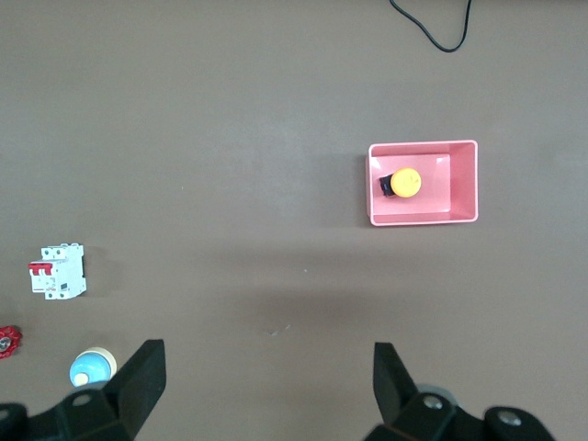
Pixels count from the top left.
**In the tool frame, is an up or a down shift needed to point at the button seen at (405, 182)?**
up

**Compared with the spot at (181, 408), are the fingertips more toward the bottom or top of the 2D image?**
top

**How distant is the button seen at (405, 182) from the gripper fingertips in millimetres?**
350

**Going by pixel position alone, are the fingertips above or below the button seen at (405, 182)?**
below

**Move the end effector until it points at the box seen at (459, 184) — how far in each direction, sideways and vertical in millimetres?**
right: 251, up: 73

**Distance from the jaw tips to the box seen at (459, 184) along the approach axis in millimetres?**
358

